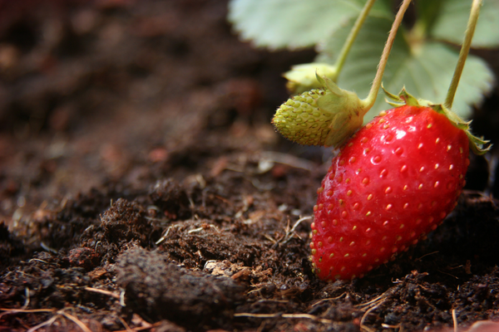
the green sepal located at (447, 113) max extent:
2.3 centimetres
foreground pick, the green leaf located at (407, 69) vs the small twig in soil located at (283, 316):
the small twig in soil
